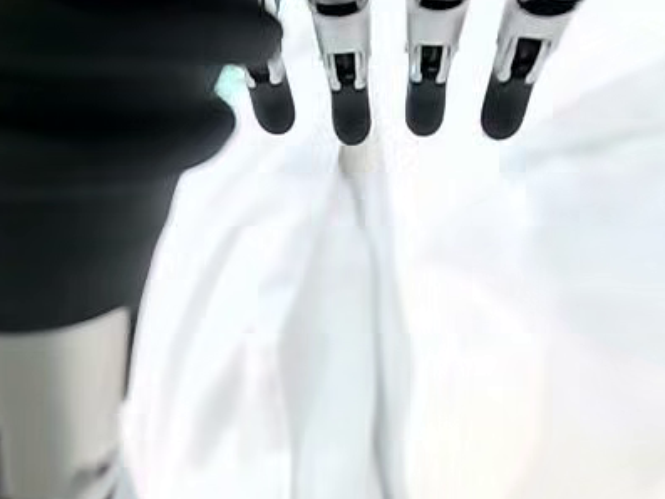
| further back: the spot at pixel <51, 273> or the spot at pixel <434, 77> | the spot at pixel <434, 77> |
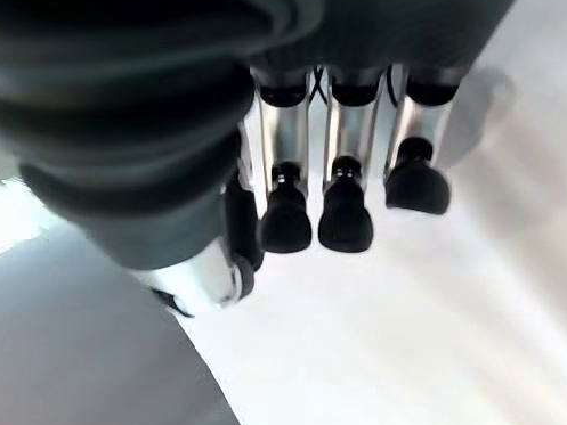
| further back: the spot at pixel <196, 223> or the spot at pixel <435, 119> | the spot at pixel <435, 119> |
